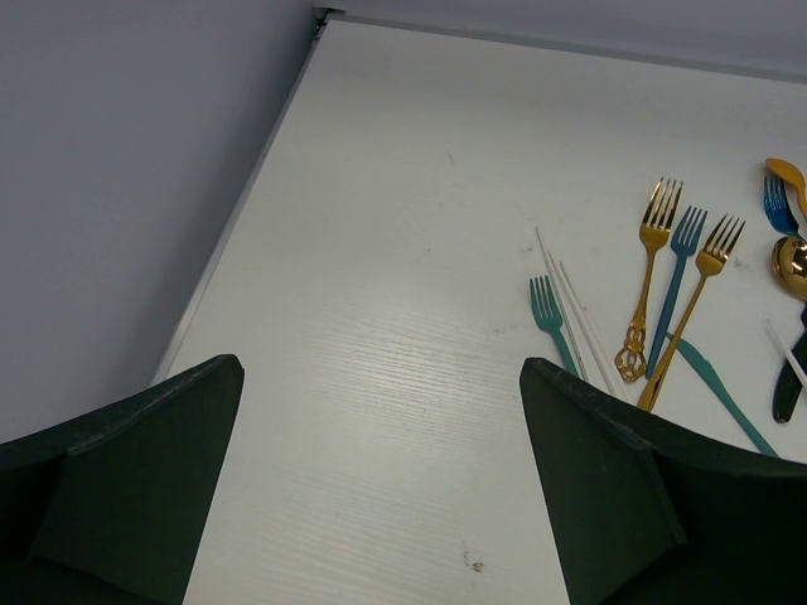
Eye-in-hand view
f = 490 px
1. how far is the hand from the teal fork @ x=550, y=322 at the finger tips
Around 31.2 centimeters to the teal fork @ x=550, y=322.
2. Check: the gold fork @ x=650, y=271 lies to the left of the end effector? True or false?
false
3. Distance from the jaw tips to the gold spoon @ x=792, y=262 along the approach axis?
22.2 centimeters more.
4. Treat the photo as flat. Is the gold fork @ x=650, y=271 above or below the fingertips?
The gold fork @ x=650, y=271 appears above the fingertips in the photo.
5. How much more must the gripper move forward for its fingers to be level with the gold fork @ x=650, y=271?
About 22.9 centimeters, forward only.
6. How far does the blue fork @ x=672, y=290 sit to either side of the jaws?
Just about 24.9 centimeters right.
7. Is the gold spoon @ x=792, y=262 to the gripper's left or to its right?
The gold spoon @ x=792, y=262? right.
